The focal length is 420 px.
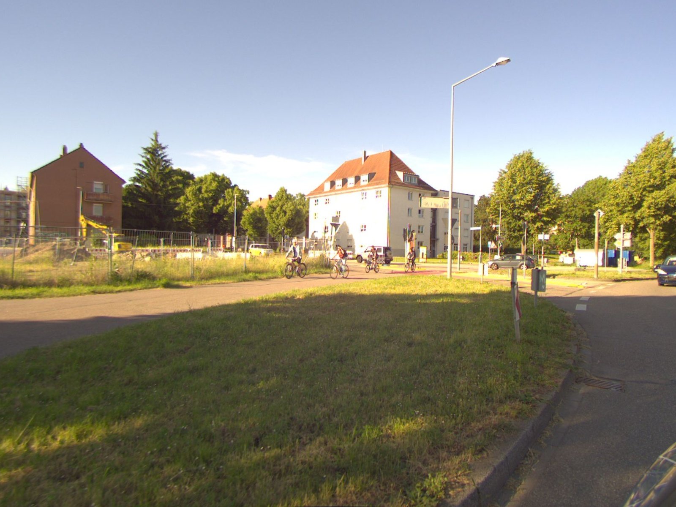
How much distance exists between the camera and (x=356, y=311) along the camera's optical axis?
9.37 meters

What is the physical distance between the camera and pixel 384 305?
10.3 m

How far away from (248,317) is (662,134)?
45.1 m

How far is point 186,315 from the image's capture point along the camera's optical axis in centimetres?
849

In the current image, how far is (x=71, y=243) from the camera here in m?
48.5

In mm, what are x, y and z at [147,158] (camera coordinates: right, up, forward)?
(-30150, 14512, 65924)

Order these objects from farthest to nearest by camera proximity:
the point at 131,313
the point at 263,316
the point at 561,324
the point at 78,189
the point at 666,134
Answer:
the point at 78,189, the point at 666,134, the point at 131,313, the point at 263,316, the point at 561,324

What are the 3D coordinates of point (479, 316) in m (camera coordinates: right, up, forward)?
(2.72, -1.17, 8.11)

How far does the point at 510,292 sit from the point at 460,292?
1.43 m

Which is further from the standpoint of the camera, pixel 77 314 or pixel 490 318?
pixel 77 314

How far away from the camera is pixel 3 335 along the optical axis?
6887 millimetres

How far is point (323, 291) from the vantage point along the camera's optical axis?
513 inches

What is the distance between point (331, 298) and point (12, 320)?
700 cm

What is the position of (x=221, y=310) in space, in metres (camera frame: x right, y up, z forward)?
(-2.59, -1.22, 9.34)

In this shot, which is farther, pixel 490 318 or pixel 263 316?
pixel 263 316

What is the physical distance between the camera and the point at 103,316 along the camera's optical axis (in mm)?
8770

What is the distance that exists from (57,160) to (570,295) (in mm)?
56940

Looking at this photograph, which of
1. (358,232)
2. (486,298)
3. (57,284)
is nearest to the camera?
(486,298)

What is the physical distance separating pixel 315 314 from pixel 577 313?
610cm

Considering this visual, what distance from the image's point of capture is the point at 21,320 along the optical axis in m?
8.15

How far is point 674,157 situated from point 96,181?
206 ft

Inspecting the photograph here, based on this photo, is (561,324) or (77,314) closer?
(561,324)

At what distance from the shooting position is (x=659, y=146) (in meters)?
37.6
